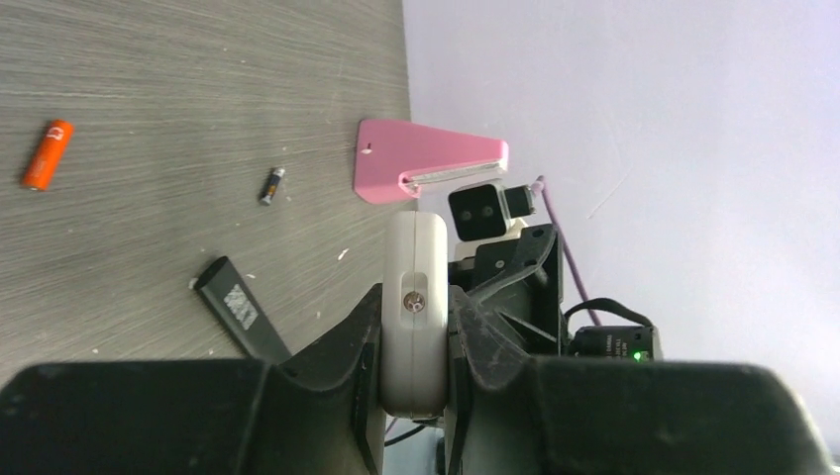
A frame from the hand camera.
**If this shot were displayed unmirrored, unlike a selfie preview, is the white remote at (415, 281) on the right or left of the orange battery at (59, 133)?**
right

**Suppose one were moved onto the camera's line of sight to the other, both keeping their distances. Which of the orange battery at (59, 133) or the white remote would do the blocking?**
the white remote

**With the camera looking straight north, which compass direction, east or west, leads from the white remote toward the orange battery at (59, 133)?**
west

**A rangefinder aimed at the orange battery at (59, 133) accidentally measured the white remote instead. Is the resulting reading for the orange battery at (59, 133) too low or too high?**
too low

